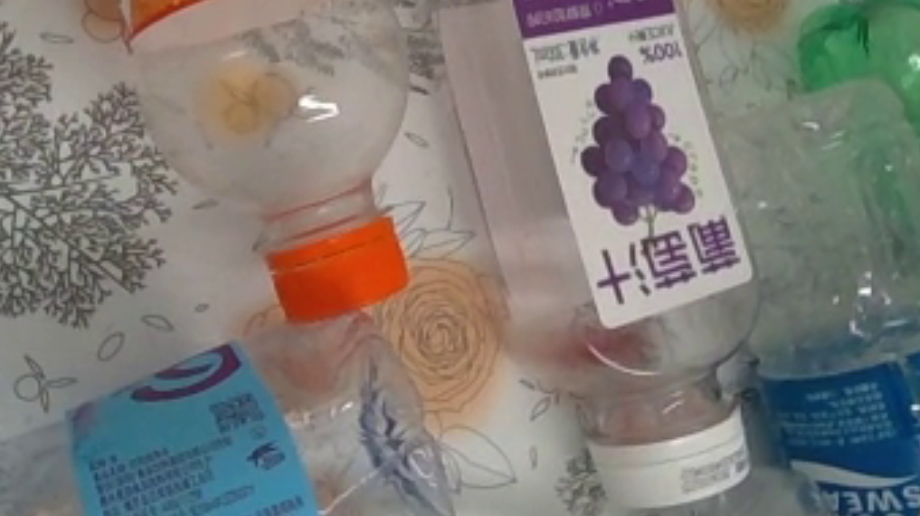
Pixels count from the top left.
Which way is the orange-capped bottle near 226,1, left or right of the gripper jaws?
left
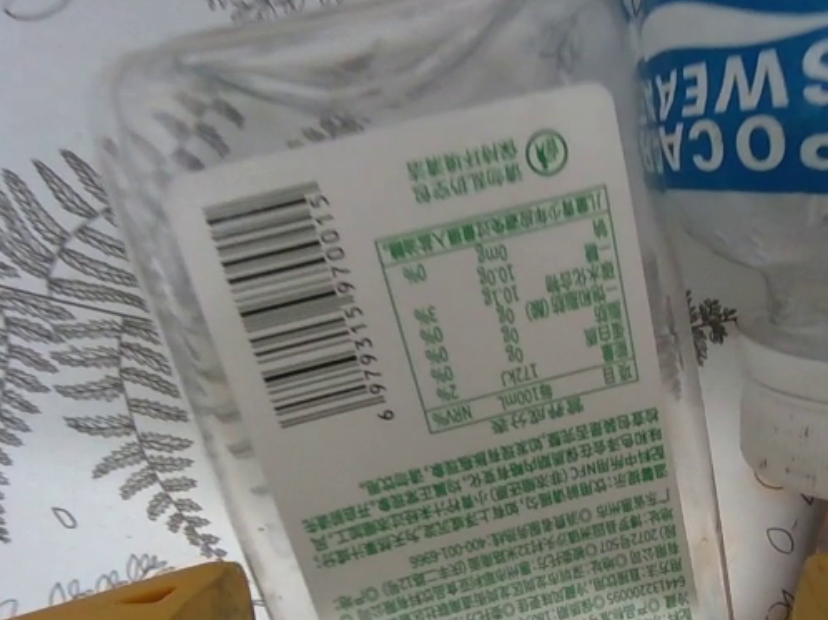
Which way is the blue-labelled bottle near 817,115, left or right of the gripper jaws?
right
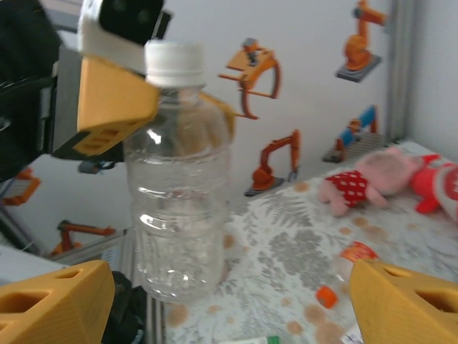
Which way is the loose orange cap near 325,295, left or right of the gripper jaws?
right
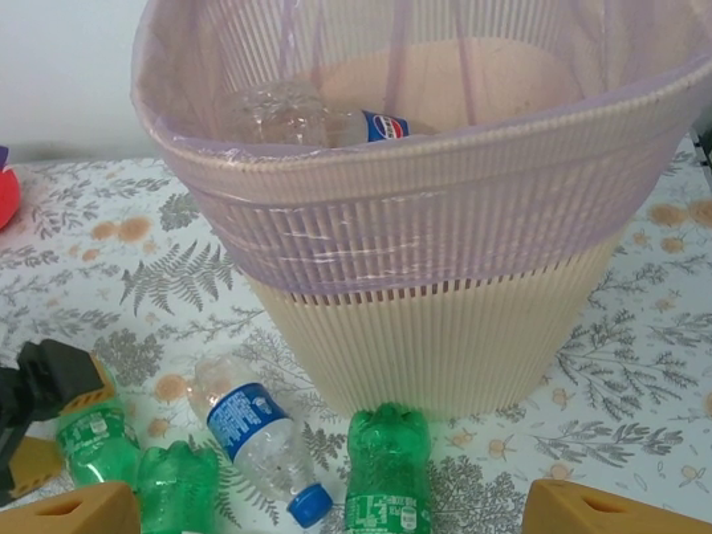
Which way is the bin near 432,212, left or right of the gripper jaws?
right
